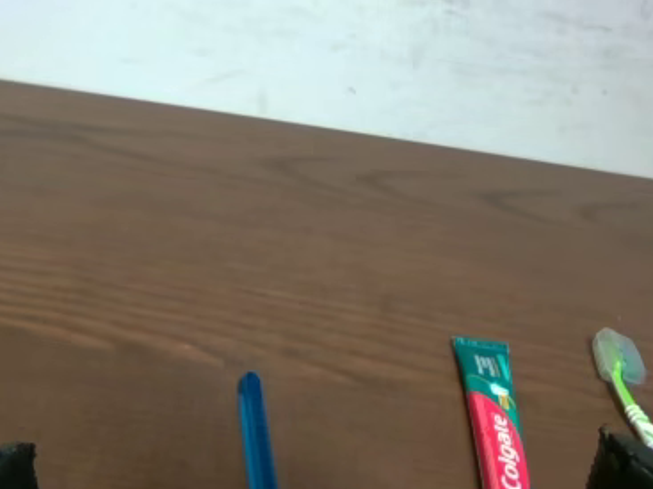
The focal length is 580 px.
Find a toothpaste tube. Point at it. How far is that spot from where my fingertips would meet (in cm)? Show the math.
Where the fingertips would meet: at (297, 469), depth ≈ 9.5 cm
Toothpaste tube: at (483, 354), depth ≈ 34.0 cm
Forward = object depth - fingertip depth = 34.0 - 9.5 = 24.5 cm
Right of the fingertips ≈ 10.7 cm
Down from the fingertips ≈ 1.9 cm
Total distance = √(forward² + right² + down²) = √(24.5² + 10.7² + 1.9²) = 26.8 cm
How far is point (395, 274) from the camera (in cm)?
41.3
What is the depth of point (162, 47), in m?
0.557
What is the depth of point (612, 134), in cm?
58.3
